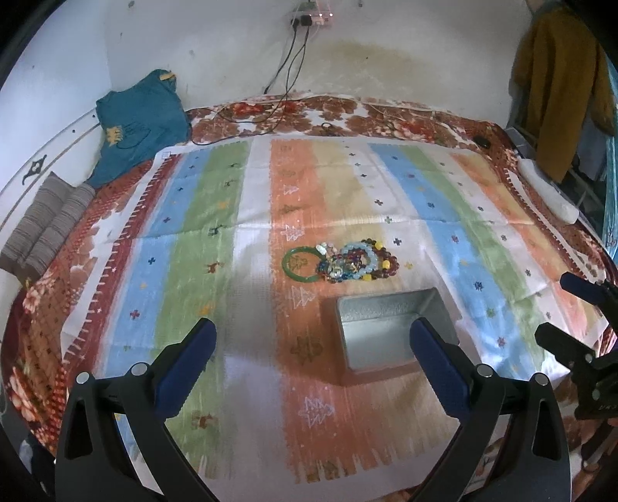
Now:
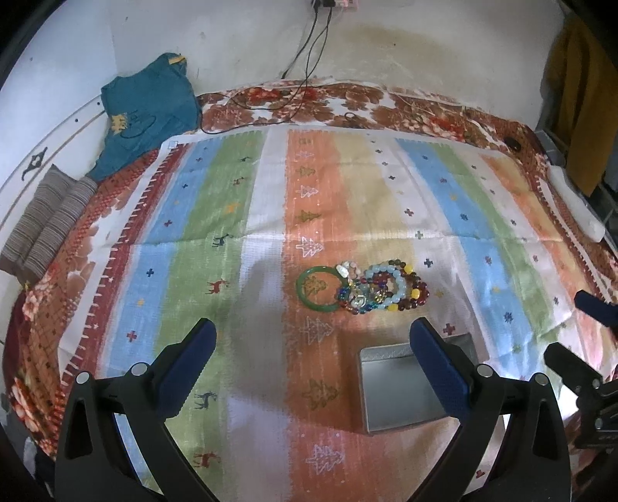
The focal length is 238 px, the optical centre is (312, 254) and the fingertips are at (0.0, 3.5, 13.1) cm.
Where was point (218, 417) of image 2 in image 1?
[215, 378]
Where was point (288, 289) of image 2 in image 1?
[275, 266]
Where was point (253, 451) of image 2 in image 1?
[248, 407]
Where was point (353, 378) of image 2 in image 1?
[335, 336]
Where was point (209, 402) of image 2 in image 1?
[206, 365]
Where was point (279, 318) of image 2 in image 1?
[268, 288]
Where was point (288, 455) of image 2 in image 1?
[281, 409]
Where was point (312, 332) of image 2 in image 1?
[297, 298]
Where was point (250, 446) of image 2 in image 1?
[245, 402]
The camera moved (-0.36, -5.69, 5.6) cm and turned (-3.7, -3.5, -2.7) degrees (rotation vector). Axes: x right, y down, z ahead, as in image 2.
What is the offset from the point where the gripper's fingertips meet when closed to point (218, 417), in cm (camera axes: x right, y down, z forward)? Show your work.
Match in image 1: (215, 378)
Lens distortion: too large to triangulate
Estimated depth ≈ 21.1 cm
Right of the camera ≈ -10.9 cm
Down from the camera ≈ 18.7 cm
From the fingertips = (right, down, depth) - fingertips = (-10.9, 18.7, 21.1) - (0.0, 3.5, 13.1) = (-10.9, 15.2, 8.0) cm
Is that point where the fingertips would close? no
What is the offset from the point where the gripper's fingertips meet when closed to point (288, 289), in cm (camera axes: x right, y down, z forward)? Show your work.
Match in image 1: (275, 266)
Lens distortion: small
Corrected for the turn = (275, 266) rotated by (3.7, 3.5, 2.7) degrees = (290, 249)
Shift in y = 249 - 289 = -40 px
Pixels from centre = 249 - 254 = -5 px
Depth = (focal length * move down - pixels from centre * move ahead) / shift = (238 * (-5.69) - (-5) * 5.6) / (-40) = (-1354.22 - (-28)) / (-40) = -1326.22 / (-40) = 33.2 cm
Right of the camera = (x - centre x) * depth / focal length = (288 - 312) * 33.2 / 238 = -3.3 cm
Down from the camera = (y - centre y) * depth / focal length = (289 - 254) * 33.2 / 238 = 4.9 cm
From the fingertips = (right, down, depth) - fingertips = (-3.3, 4.9, 33.2) - (0.0, 3.5, 13.1) = (-3.3, 1.4, 20.1) cm
Is that point where the fingertips would close? no
